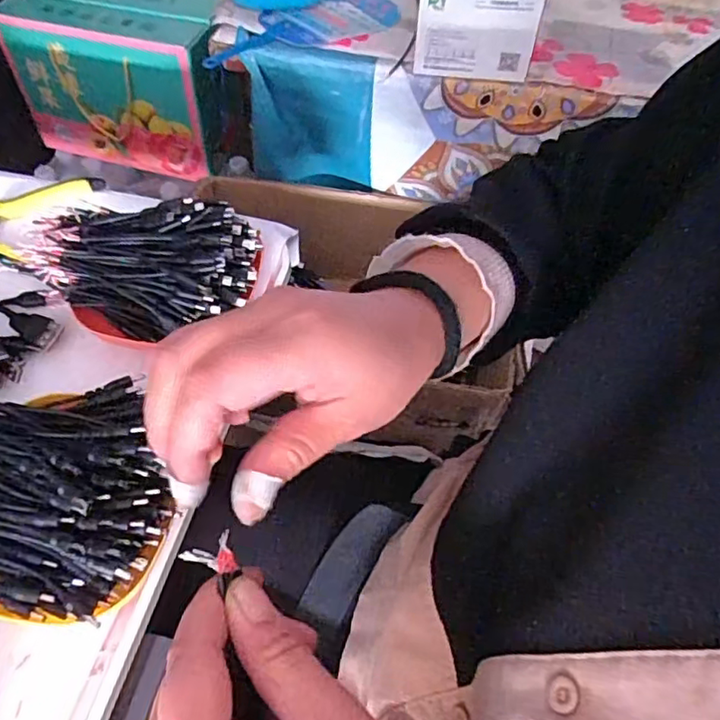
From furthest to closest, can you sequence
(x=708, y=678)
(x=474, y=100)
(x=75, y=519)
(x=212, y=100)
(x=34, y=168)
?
(x=34, y=168), (x=212, y=100), (x=474, y=100), (x=75, y=519), (x=708, y=678)

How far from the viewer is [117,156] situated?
0.975m

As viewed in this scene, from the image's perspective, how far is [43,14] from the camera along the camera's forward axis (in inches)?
31.09

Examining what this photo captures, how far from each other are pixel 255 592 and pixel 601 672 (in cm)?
12.0

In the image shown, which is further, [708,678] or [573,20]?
[573,20]

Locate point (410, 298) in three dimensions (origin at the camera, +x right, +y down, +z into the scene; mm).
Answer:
(23, -30, 280)

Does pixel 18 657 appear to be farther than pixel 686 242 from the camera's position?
Yes

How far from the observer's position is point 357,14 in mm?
706

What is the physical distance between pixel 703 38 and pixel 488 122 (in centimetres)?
26.3

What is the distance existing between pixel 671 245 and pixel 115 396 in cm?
32.8

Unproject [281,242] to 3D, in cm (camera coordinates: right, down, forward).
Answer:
(-7.0, -10.5, 51.9)

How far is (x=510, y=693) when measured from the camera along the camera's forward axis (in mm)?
233

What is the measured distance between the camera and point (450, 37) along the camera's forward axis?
0.602m

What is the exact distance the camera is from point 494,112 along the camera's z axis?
0.667 meters

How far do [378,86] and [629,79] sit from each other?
0.267 metres

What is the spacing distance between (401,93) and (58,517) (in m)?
0.557

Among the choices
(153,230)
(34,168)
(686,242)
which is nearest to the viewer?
(686,242)

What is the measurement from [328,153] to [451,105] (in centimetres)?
18.3

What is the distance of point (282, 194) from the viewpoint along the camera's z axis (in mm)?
816

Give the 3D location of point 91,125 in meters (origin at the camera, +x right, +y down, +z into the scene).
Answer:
(-0.440, -0.384, 0.929)

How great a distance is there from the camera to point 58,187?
52.7 centimetres

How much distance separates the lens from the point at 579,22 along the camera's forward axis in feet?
2.312

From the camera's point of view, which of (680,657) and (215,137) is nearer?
(680,657)
